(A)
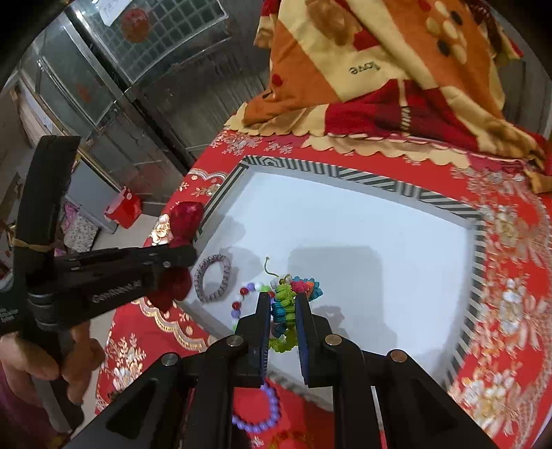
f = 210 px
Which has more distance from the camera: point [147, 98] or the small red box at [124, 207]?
When the small red box at [124, 207] and point [147, 98] are compared by camera distance, the farther is the small red box at [124, 207].

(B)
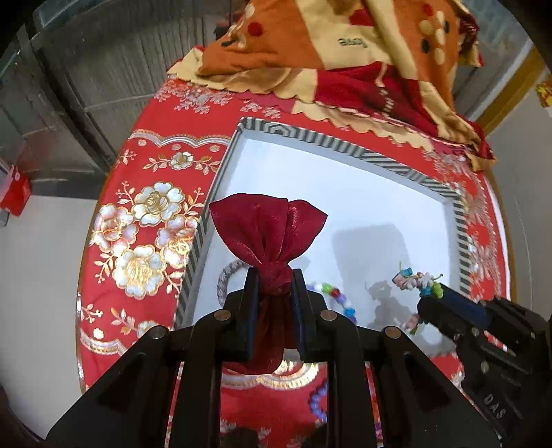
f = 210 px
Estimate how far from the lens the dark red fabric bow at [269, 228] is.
The dark red fabric bow at [269, 228] appears at a camera distance of 4.4 in.

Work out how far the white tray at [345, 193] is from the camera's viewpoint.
In this image, the depth of the white tray at [345, 193] is roughly 9.3 in.

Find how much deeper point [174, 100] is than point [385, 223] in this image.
The extra depth of point [174, 100] over point [385, 223] is 1.4 in.

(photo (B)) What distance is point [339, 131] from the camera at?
The estimated depth of point [339, 131] from the camera is 10.9 in.

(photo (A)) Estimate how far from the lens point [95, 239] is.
Point [95, 239] is at a depth of 93.5 in.

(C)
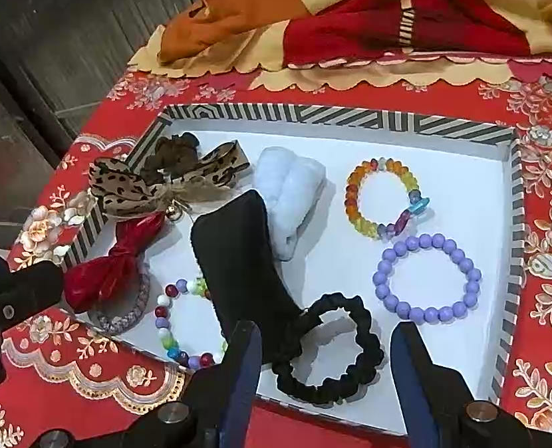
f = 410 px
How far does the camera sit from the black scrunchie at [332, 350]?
The camera sees the black scrunchie at [332, 350] at a depth of 9.7 in.

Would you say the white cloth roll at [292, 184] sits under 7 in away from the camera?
no

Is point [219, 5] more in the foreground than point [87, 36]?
yes

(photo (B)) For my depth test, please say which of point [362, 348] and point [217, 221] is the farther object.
Of the pair point [362, 348] and point [217, 221], the one farther out is point [217, 221].

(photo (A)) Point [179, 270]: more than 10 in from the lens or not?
no

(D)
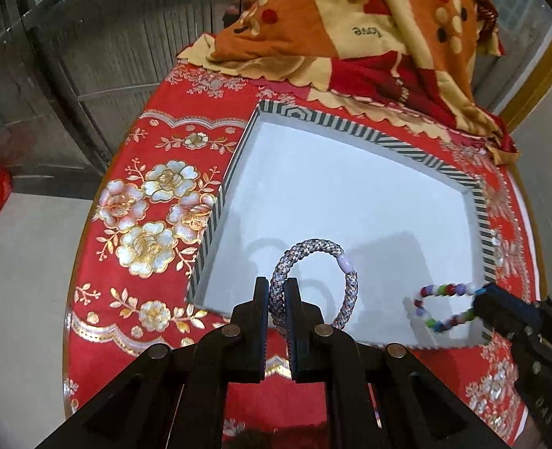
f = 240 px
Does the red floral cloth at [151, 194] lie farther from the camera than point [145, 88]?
no

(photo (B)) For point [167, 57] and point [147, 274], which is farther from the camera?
Comparing how far point [167, 57] and point [147, 274] are from the camera, the farther is point [167, 57].

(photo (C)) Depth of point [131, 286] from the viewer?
Along the camera's viewing axis, point [131, 286] is 12.1 in out.

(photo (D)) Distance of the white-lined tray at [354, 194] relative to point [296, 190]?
In the real scene, point [296, 190] and the white-lined tray at [354, 194] are separated by 2.6 in, point to point.

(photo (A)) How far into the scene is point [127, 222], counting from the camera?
From where the picture was taken, point [127, 222] is about 78.0 in away.

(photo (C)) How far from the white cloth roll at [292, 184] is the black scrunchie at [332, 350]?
From the black scrunchie at [332, 350] to the white cloth roll at [292, 184] it is 4.6 in.

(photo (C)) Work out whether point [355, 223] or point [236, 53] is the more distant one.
As for point [355, 223] and point [236, 53], the farther away is point [236, 53].

